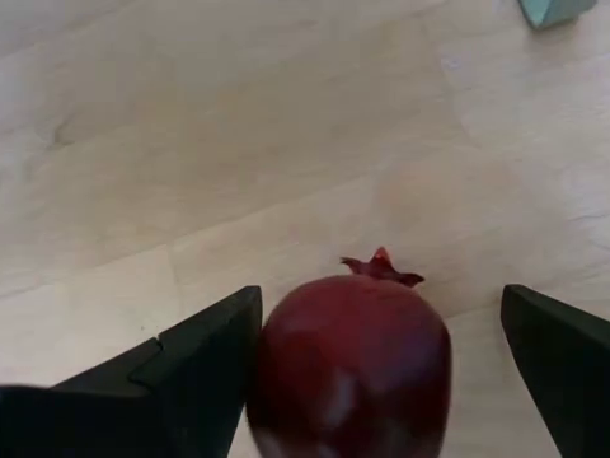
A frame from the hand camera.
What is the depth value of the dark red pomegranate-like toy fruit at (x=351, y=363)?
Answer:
8.3 cm
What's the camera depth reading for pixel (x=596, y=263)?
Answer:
10.9 cm
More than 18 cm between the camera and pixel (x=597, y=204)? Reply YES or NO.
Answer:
NO
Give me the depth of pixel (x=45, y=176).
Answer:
16.8 cm
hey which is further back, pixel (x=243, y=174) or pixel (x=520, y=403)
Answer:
Pixel (x=243, y=174)
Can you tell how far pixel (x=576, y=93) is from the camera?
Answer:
11.9 cm
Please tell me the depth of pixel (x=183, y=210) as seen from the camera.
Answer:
14.8 cm
